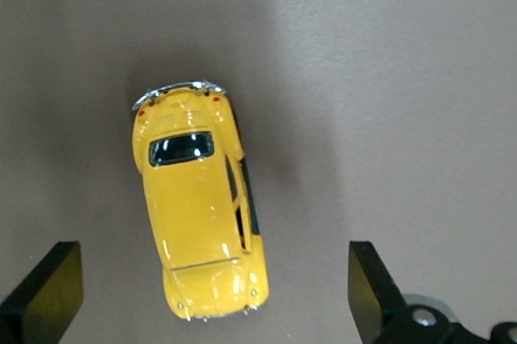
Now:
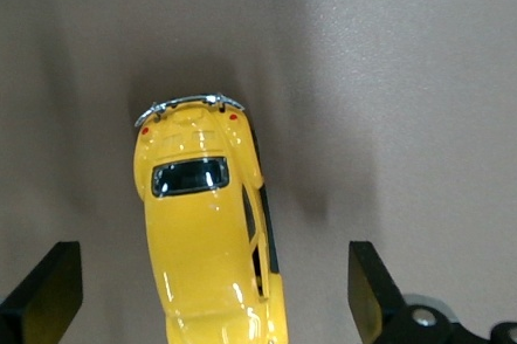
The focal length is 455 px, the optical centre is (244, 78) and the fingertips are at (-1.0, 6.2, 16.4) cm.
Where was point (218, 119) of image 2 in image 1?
[203, 101]
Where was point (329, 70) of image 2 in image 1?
[297, 58]
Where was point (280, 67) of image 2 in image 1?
[254, 56]
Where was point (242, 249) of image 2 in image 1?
[227, 209]
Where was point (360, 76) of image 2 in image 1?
[324, 63]
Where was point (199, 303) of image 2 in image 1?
[191, 257]
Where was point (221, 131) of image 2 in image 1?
[206, 111]
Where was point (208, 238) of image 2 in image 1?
[198, 198]
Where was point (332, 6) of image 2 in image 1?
[298, 4]
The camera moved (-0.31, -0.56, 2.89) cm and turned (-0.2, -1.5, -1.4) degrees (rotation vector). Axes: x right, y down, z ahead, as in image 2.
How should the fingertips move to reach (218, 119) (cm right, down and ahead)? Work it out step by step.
Same point in image 1: (203, 101)
Lens distortion: small
With the camera's turn undone = (203, 101) rotated by (0.2, 1.5, 1.4) degrees = (214, 99)
Parallax in y = 99 − 119 = -20 px
Pixels from centre = 99 − 78 = 21 px
Depth = (focal length × move down − pixels from centre × move ahead) ÷ parallax = (455 × (-0.56) − 21 × 2.89) ÷ (-20) = (-254.8 − 60.69) ÷ (-20) = -315.49 ÷ (-20) = 15.8 cm
Right of the camera = (x − centre x) × depth ÷ focal length = (218 − 244) × 15.8 ÷ 455 = -0.9 cm
Down from the camera = (y − centre y) × depth ÷ focal length = (119 − 78) × 15.8 ÷ 455 = 1.4 cm
Offset = (right, down, depth) − fingertips = (-0.9, 1.4, 15.8) − (-1.0, 6.2, 16.4) = (0.1, -4.8, -0.6) cm
Is that point where the fingertips would close? no
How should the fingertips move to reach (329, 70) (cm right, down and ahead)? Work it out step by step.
Same point in image 1: (297, 58)
Lens distortion: small
With the camera's turn undone = (297, 58) rotated by (0.2, 1.5, 1.4) degrees = (310, 58)
Parallax in x = 310 − 329 = -19 px
Pixels from centre = 310 − 244 = 66 px
Depth = (focal length × move right − pixels from centre × move ahead) ÷ parallax = (455 × (-0.31) − 66 × 2.89) ÷ (-19) = (-141.05 − 190.74) ÷ (-19) = -331.79 ÷ (-19) = 17.5 cm
Right of the camera = (x − centre x) × depth ÷ focal length = (329 − 244) × 17.5 ÷ 455 = 3.3 cm
Down from the camera = (y − centre y) × depth ÷ focal length = (70 − 78) × 17.5 ÷ 455 = -0.3 cm
Offset = (right, down, depth) − fingertips = (3.3, -0.3, 17.5) − (-1.0, 6.2, 16.4) = (4.3, -6.5, 1.1) cm
Is that point where the fingertips would close? no
